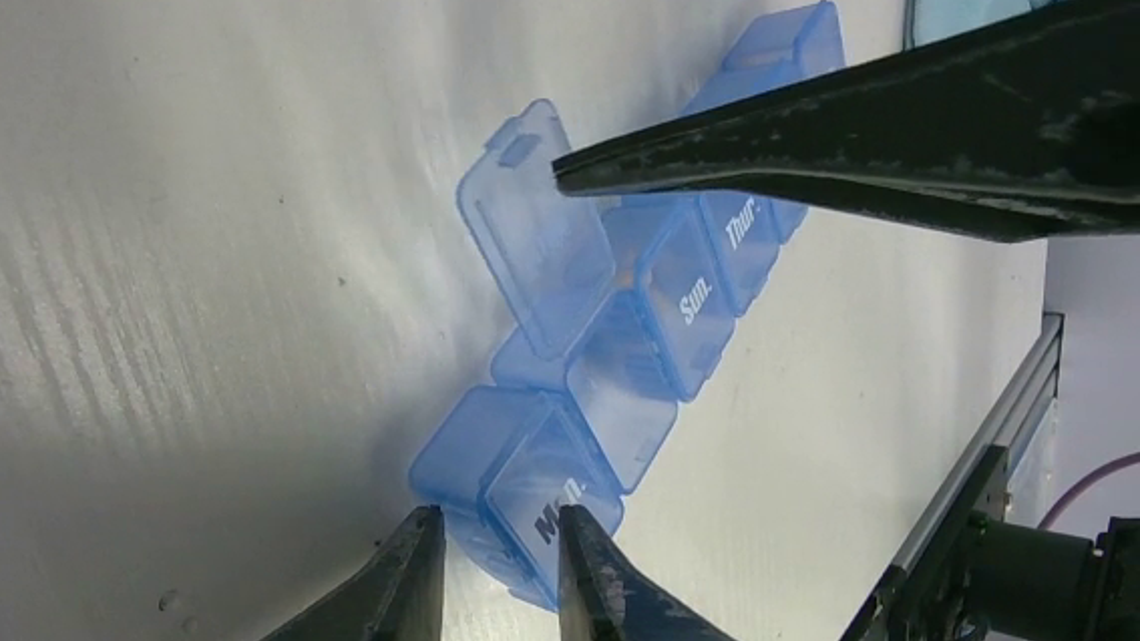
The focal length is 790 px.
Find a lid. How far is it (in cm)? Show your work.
Pixel: (543, 244)
Endpoints: (496, 132), (580, 335)
Apparent span = √((580 − 496)² + (335 − 132)²) = 220 px
Actual span ≈ 3.9 cm
Depth = focal length × actual span ÷ apparent span = 790 × 3.9 ÷ 220 = 14.0 cm
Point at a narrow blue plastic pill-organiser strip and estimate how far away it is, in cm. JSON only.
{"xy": [624, 298], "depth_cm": 15.2}
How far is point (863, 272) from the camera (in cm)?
30.3
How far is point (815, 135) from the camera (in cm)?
9.4
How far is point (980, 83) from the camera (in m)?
0.078
